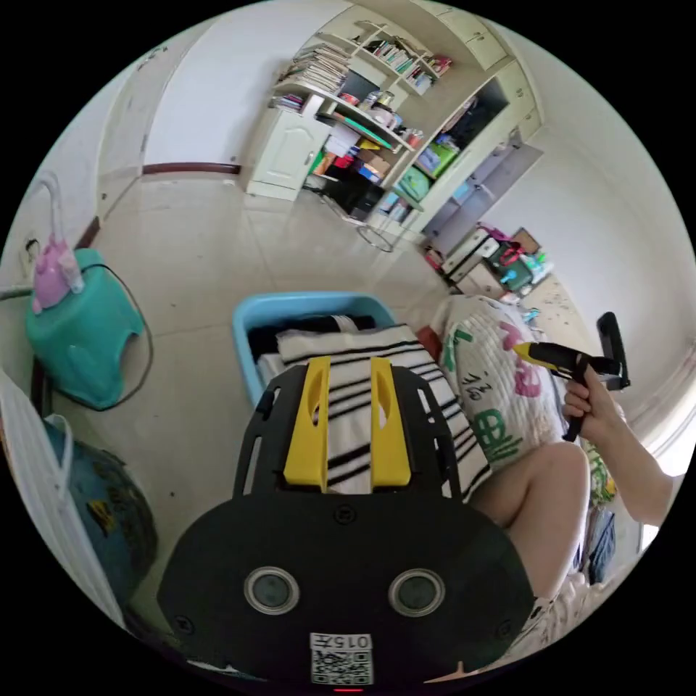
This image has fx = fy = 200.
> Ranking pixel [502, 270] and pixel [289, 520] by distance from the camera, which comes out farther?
pixel [502, 270]
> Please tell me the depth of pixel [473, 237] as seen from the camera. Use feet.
6.3
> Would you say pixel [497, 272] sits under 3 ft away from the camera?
no
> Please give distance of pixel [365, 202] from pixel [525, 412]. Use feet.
7.0
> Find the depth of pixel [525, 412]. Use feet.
1.3
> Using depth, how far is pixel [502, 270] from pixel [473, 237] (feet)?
1.7
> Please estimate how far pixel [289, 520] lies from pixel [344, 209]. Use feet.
7.7
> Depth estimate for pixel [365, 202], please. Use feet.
5.5
